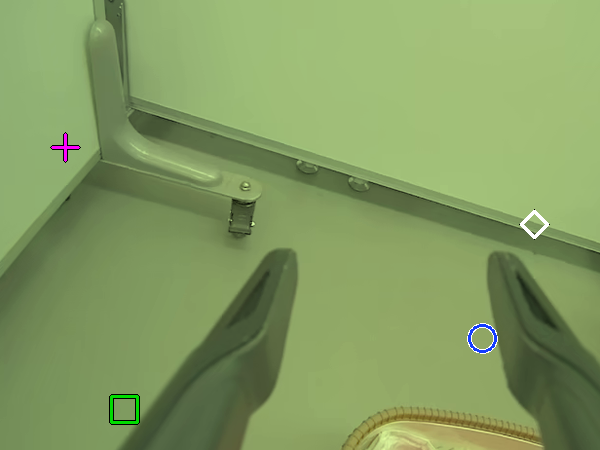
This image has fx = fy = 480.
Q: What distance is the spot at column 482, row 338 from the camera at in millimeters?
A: about 652 mm
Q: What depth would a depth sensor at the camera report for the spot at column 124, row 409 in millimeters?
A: about 511 mm
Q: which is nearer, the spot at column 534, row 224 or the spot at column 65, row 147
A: the spot at column 65, row 147
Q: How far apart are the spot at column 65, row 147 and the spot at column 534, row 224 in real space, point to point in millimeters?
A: about 672 mm
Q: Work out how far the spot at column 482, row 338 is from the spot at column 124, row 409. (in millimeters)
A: about 463 mm
